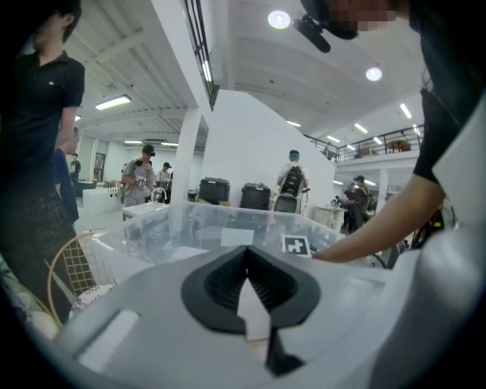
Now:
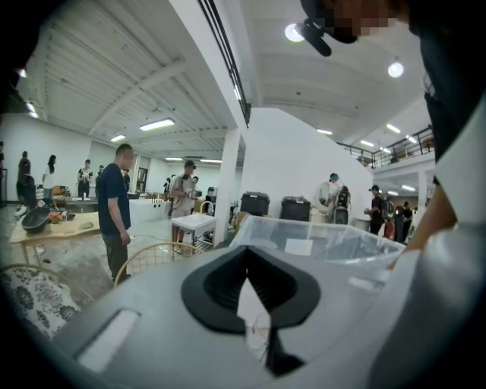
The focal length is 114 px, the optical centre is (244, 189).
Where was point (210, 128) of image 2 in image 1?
[170, 108]
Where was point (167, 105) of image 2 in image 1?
[124, 81]
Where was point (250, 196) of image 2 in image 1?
[209, 182]
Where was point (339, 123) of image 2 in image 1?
[308, 116]
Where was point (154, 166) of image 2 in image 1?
[113, 150]
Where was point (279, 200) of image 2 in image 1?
[240, 187]
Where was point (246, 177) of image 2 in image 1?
[207, 162]
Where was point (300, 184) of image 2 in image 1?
[262, 171]
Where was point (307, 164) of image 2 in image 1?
[271, 152]
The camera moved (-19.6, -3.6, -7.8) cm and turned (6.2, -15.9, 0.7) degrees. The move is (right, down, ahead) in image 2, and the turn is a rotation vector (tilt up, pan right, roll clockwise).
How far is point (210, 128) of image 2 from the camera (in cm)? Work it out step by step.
Match in image 1: (170, 108)
Lens distortion: too large to triangulate
Depth by eye ≈ 285.3 cm
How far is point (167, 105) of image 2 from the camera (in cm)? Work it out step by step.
Match in image 1: (124, 81)
Lens distortion: too large to triangulate
Depth by eye ≈ 179.6 cm
